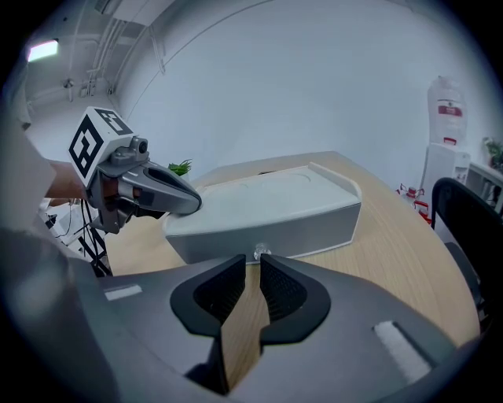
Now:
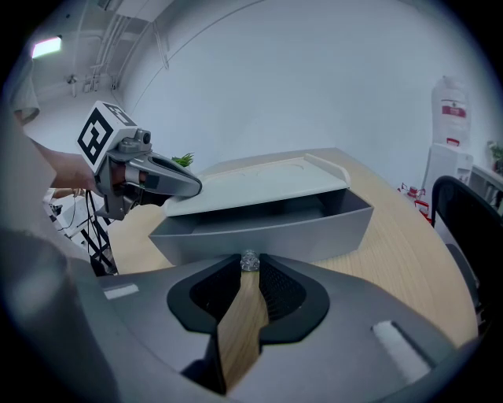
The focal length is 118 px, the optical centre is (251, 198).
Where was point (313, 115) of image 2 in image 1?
[312, 119]
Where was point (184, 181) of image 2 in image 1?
[181, 198]
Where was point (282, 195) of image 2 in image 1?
[292, 214]
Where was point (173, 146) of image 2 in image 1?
[171, 153]
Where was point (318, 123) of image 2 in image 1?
[317, 127]
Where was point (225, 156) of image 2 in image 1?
[223, 161]
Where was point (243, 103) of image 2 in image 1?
[240, 108]
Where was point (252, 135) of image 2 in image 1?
[250, 140]
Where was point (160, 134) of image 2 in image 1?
[157, 140]
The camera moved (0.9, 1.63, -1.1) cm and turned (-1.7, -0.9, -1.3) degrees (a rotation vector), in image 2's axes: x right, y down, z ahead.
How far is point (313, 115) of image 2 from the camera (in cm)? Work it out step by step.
Match in image 1: (312, 119)
Lens distortion: too large to triangulate
Estimated depth ≈ 63.0 cm
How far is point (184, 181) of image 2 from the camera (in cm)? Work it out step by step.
Match in image 1: (181, 198)
Lens distortion: too large to triangulate
Estimated depth ≈ 15.3 cm
